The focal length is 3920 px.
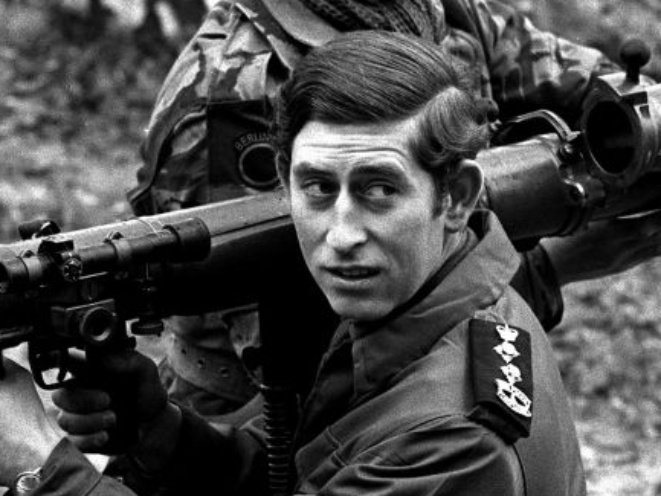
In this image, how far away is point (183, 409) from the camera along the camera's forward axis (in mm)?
6729

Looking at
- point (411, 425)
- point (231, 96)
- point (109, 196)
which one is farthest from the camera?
point (109, 196)

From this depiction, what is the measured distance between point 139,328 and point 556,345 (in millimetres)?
8680

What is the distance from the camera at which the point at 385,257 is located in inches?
236

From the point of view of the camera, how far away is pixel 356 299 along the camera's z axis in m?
6.07

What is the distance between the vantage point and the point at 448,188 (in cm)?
617

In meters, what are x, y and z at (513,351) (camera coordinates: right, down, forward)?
(0.28, 0.16, 6.01)

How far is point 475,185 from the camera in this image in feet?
20.5

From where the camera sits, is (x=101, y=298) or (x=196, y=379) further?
(x=196, y=379)

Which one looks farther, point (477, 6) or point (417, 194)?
point (477, 6)

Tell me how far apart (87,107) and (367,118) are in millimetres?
11801

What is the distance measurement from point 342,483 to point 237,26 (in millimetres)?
2130

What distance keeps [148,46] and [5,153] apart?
1.08 metres

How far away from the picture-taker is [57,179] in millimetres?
16413

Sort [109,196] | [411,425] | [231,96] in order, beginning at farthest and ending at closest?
[109,196], [231,96], [411,425]

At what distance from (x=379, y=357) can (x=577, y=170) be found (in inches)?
50.8

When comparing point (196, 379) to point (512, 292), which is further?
point (196, 379)

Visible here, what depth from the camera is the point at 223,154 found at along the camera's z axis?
7.34 m

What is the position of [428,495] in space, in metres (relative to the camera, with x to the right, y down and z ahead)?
(0.14, 0.35, 5.61)

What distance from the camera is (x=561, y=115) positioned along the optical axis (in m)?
8.25

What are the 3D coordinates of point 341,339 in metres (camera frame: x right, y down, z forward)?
(0.02, 0.15, 6.24)

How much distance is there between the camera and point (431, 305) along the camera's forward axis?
19.9 feet

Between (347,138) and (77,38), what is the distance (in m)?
12.2
